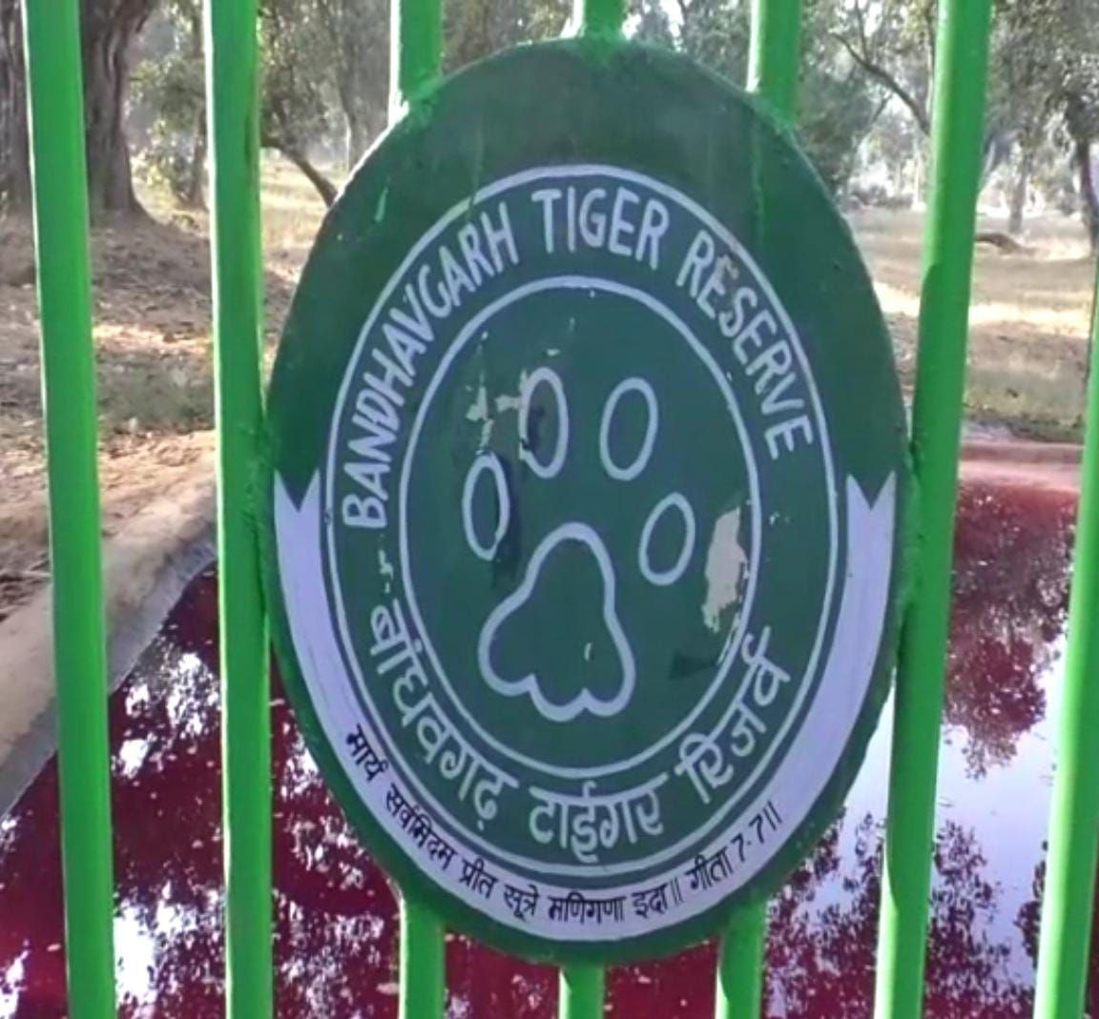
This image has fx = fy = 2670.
The green painted rim of sign is how far from the camera (feet)?
=> 4.3 ft.
how far away is pixel (637, 226) from the camera in this shot
Give it in feet.
=> 4.2 ft.
I need the actual distance from the green painted rim of sign at (585, 502) to pixel (742, 130), not the on-screen one. Give it in feet.
=> 0.6 ft.
Camera-to-pixel (466, 627) range (feet)?
=> 4.3 ft.
Could you estimate how far pixel (709, 265) is from the camera (feet)?
=> 4.2 ft.
Could you estimate how far pixel (742, 130) is from the camera (feet)?
=> 4.2 ft.
